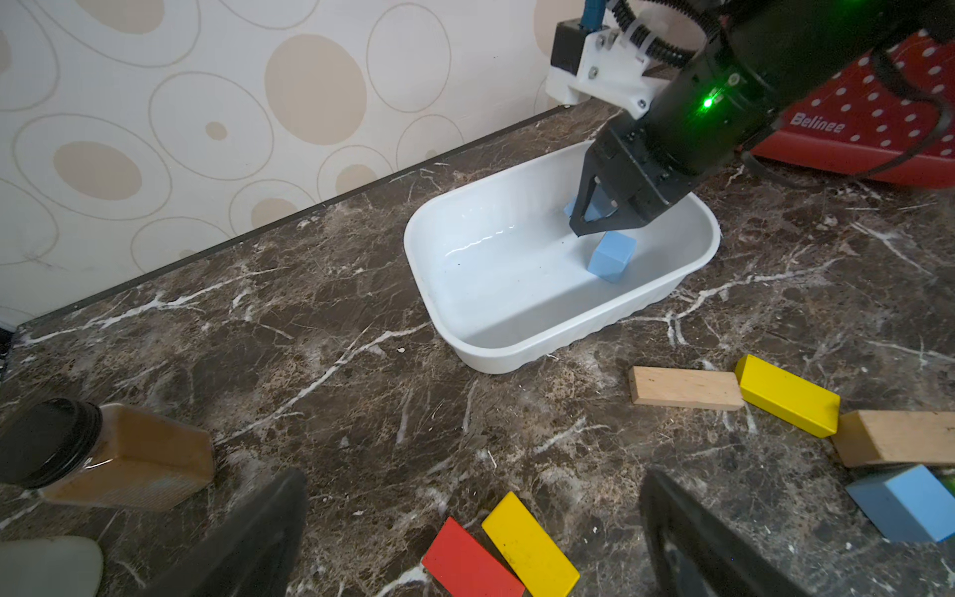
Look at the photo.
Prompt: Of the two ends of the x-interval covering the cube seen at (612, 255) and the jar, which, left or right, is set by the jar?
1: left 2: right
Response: 1

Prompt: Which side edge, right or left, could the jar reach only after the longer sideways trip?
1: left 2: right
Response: 2

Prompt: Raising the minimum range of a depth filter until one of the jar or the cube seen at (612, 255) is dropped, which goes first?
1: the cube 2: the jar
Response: 2

